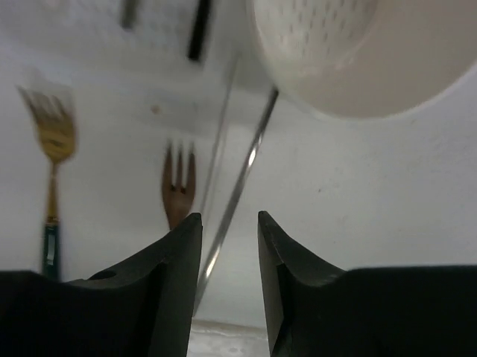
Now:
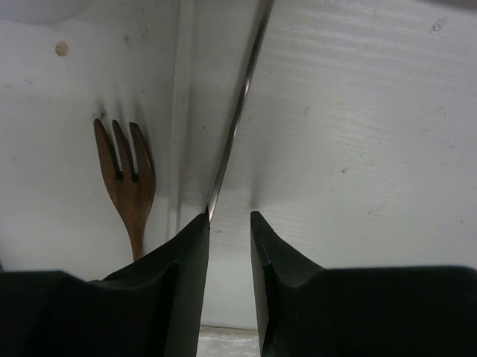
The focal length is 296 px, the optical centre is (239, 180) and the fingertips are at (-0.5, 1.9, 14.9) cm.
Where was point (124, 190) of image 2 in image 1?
[174, 198]
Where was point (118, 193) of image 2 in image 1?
[170, 200]
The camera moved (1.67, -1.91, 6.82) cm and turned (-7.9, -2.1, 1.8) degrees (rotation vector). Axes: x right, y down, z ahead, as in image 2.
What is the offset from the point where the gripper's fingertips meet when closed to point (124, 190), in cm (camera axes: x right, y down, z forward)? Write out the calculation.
In image 1: (174, 198)
Lens distortion: small
Without the rotation = (174, 198) rotated by (7.9, 2.1, -1.8) degrees = (185, 159)
Disparity in x = 185 - 124 = 61 px
Pixels from centre = 185 - 239 = -54 px
Depth = (focal length * move right - pixels from centre * move ahead) / disparity = (296 * 1.67 - (-54) * 6.82) / 61 = (494.32 - (-368.28)) / 61 = 862.6 / 61 = 14.1 cm
Right of the camera = (x - centre x) * depth / focal length = (124 - 239) * 14.1 / 296 = -5.5 cm
Down from the camera = (y - centre y) * depth / focal length = (190 - 180) * 14.1 / 296 = 0.5 cm
Offset = (right, down, depth) - fingertips = (-5.5, 0.5, 14.1) - (-0.5, 1.9, 14.9) = (-5.0, -1.4, -0.8) cm
Between the fingers? maybe
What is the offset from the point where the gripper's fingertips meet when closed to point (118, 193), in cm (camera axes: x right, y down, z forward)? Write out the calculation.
In image 1: (170, 200)
Lens distortion: small
Without the rotation = (170, 200) rotated by (7.9, 2.1, -1.8) degrees = (181, 161)
Disparity in x = 181 - 118 = 63 px
Pixels from centre = 181 - 239 = -58 px
Depth = (focal length * move right - pixels from centre * move ahead) / disparity = (296 * 1.67 - (-58) * 6.82) / 63 = (494.32 - (-395.56)) / 63 = 889.88 / 63 = 14.1 cm
Right of the camera = (x - centre x) * depth / focal length = (118 - 239) * 14.1 / 296 = -5.8 cm
Down from the camera = (y - centre y) * depth / focal length = (193 - 180) * 14.1 / 296 = 0.6 cm
Offset = (right, down, depth) - fingertips = (-5.8, 0.6, 14.1) - (-0.5, 1.9, 14.9) = (-5.3, -1.3, -0.8) cm
Between the fingers? no
